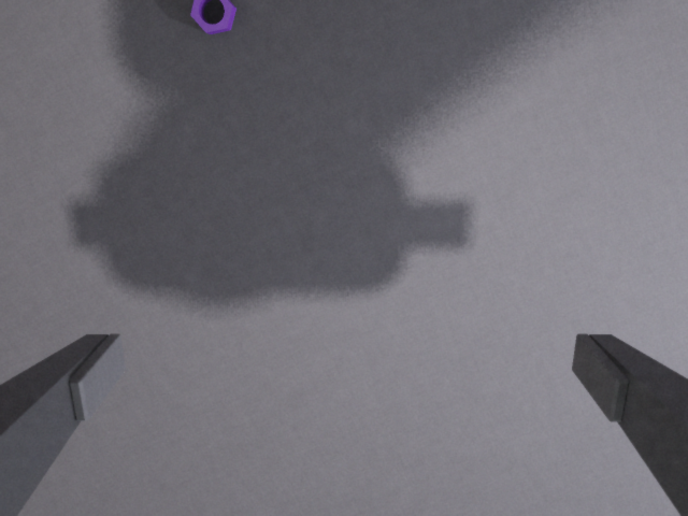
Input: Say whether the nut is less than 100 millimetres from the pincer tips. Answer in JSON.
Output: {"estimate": false}
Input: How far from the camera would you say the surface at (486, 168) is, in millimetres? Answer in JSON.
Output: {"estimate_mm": 211}
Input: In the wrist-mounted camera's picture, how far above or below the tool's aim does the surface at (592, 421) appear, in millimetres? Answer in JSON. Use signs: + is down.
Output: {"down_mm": 86}
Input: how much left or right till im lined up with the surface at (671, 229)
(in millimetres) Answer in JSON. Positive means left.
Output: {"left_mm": -124}
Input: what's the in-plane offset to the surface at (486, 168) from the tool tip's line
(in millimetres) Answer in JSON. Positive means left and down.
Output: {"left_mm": -52, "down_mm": -22}
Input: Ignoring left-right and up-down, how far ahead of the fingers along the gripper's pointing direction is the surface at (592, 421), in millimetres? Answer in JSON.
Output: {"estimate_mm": 98}
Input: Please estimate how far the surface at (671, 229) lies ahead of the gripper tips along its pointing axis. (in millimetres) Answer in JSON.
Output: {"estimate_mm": 102}
